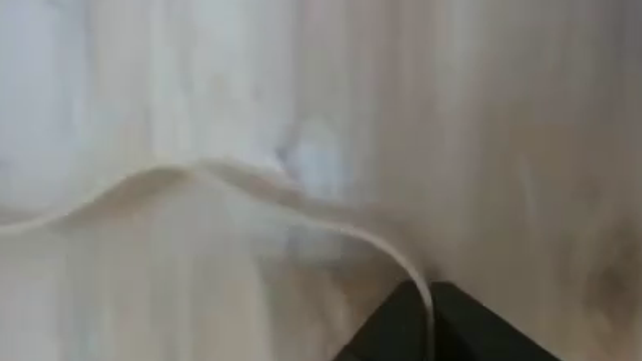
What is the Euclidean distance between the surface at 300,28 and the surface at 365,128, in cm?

Roughly 2.6 cm.

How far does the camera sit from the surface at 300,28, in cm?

Roughly 11.6 cm.

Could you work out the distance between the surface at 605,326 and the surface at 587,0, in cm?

Roughly 6.9 cm.

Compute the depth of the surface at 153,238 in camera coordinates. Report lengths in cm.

Roughly 12.2 cm.

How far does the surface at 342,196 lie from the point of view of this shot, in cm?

Roughly 11.4 cm.

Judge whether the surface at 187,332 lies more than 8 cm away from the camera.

Yes.

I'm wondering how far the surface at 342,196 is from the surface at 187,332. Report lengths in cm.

Roughly 4.7 cm.

